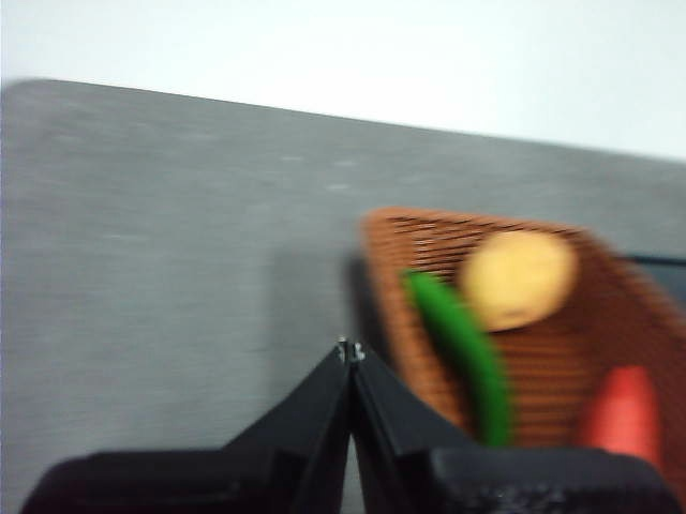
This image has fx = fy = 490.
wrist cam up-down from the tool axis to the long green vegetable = down 0.079 m
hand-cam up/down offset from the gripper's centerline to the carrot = down 0.100 m
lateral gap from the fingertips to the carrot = right 0.150 m
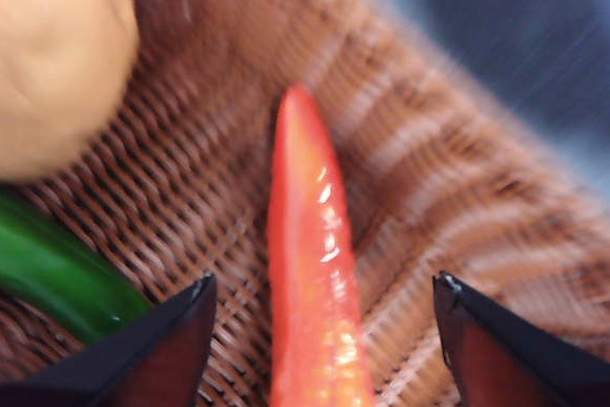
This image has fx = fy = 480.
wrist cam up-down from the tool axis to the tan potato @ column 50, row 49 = up 0.061 m
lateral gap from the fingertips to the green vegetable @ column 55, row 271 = left 0.090 m
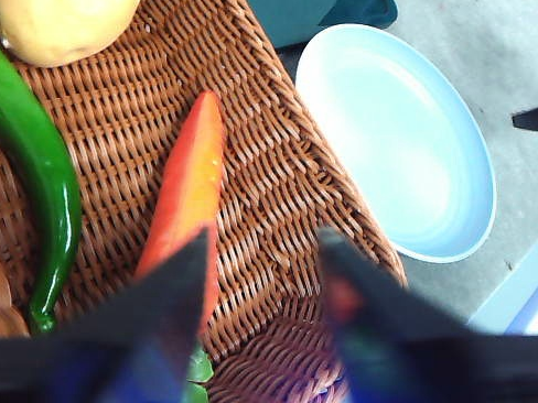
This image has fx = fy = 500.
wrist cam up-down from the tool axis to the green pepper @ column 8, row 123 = up 0.001 m
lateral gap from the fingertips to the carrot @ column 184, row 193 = left 0.040 m
